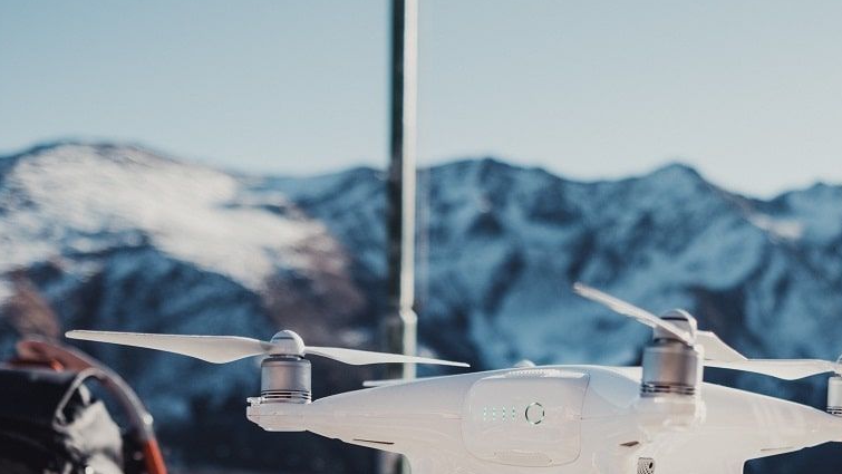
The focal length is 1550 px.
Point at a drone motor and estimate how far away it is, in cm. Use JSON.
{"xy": [673, 358], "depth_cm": 79.4}
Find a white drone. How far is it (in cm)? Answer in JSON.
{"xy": [569, 458], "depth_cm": 87.9}
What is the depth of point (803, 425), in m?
0.916
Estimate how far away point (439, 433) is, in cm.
91.9
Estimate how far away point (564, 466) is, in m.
0.886
